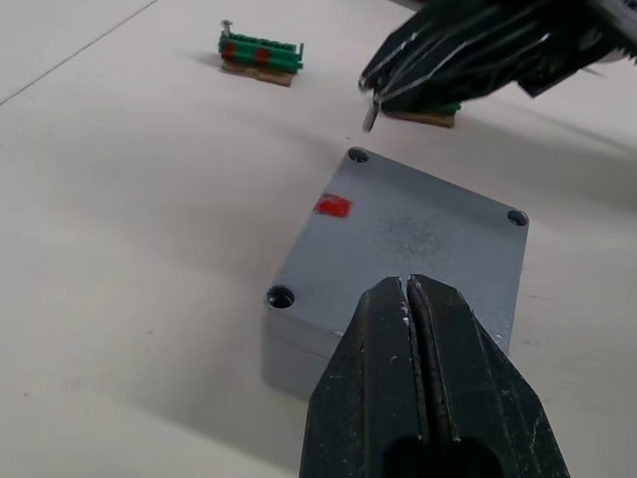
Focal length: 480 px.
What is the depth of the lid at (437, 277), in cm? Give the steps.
True size ~ 7.2 cm
Endpoints: (306, 225), (515, 308)
Apparent size = sqrt((515 - 306)**2 + (308 - 225)**2) = 225 px
Depth = focal length * true size / apparent size = 480 * 7.2 / 225 = 15.4 cm
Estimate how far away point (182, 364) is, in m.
0.18
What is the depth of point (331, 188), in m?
0.17
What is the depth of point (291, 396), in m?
0.17
